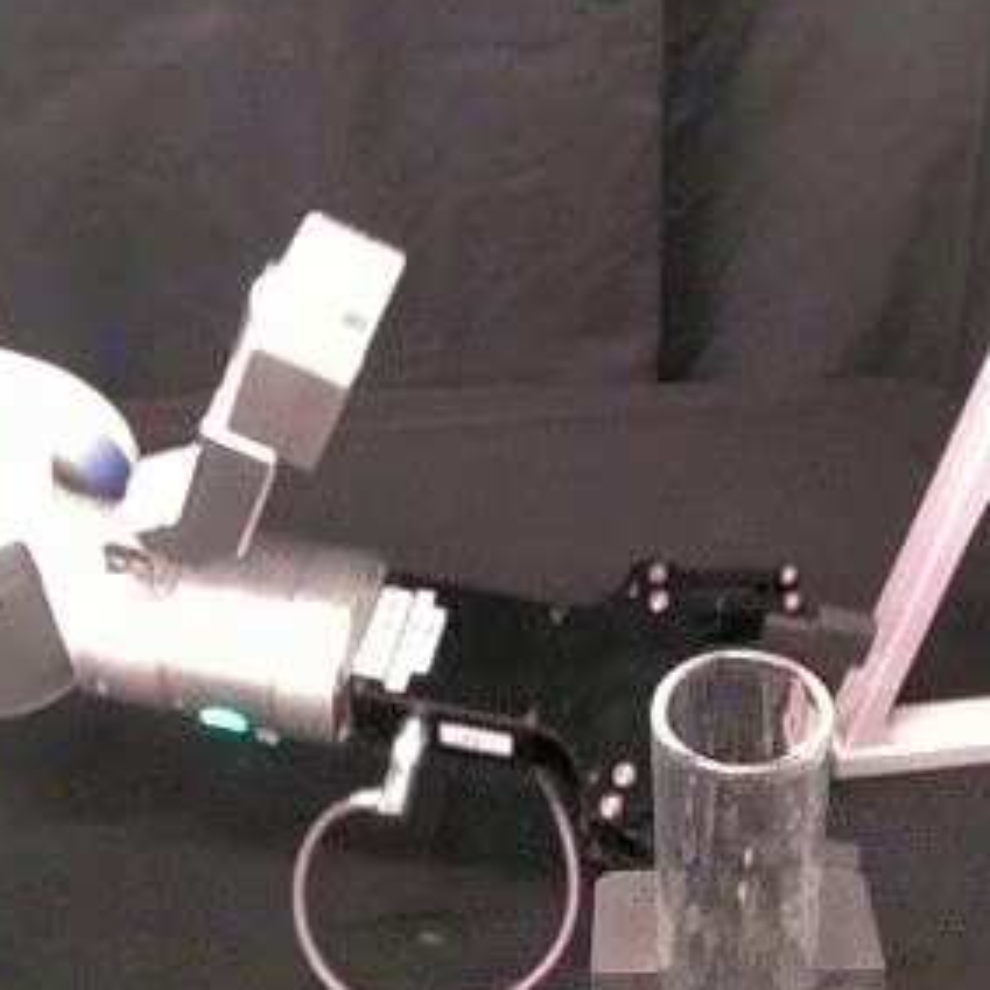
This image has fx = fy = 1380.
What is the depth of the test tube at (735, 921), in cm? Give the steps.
Physical span: about 1.5 cm
Endpoints: (662, 921), (813, 921)
Span in pixels = 813 - 662 = 151 px
Distance from the camera = focal length * physical span / span in pixels = 1380 * 1.5 / 151 = 13.7 cm
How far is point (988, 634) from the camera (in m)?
0.633
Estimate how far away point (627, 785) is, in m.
0.374
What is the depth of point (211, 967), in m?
0.442
